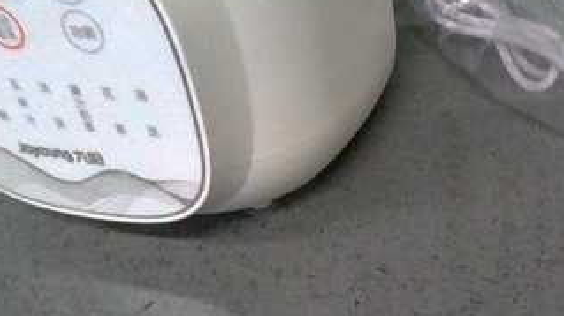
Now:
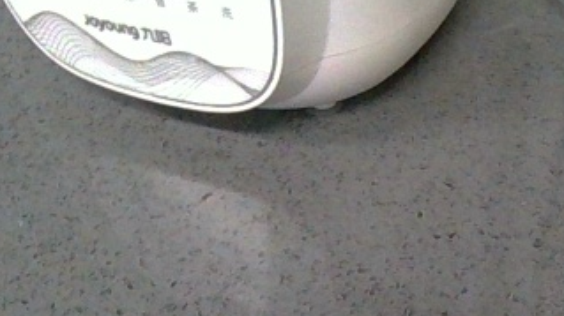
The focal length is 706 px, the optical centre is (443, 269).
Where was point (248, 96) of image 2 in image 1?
[182, 205]
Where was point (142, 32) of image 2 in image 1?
[75, 155]
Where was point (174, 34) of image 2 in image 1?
[105, 155]
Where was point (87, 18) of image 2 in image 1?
[22, 146]
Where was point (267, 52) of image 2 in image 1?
[195, 164]
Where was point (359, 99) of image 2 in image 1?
[294, 196]
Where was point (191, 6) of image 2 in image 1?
[119, 128]
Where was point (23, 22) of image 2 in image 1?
out of view
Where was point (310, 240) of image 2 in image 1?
out of view
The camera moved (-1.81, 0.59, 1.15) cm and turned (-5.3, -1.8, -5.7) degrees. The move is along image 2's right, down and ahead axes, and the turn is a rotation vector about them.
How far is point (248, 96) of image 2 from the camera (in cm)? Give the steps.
Match in image 1: (182, 205)
Lens distortion: small
Corrected for the turn = (182, 205) rotated by (5.3, 1.8, 5.7) degrees = (214, 115)
Shift in x = 214 - 248 = -34 px
Pixels from centre = 214 - 443 = -229 px
Depth = (focal length × move right - pixels from centre × move ahead) / shift = (706 × (-1.81) - (-229) × 1.15) / (-34) = (-1277.86 - (-263.35)) / (-34) = -1014.51 / (-34) = 29.8 cm
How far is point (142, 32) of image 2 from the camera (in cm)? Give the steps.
Match in image 1: (75, 155)
Lens distortion: small
Corrected for the turn = (75, 155) rotated by (5.3, 1.8, 5.7) degrees = (112, 54)
Shift in x = 112 - 142 = -30 px
Pixels from centre = 112 - 443 = -331 px
Depth = (focal length × move right - pixels from centre × move ahead) / shift = (706 × (-1.81) - (-331) × 1.15) / (-30) = (-1277.86 - (-380.65)) / (-30) = -897.21 / (-30) = 29.9 cm
